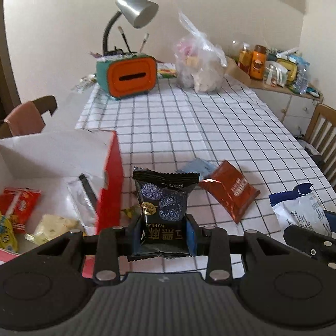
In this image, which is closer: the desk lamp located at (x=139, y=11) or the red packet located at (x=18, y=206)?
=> the red packet
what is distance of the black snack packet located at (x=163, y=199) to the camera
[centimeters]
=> about 13.8 cm
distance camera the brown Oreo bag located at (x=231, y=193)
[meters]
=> about 0.311 m
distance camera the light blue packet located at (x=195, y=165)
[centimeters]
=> about 38.8 cm
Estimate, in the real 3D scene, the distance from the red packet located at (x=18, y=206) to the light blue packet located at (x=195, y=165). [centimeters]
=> about 35.1 cm
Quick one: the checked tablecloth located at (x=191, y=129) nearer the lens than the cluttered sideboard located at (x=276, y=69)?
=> yes
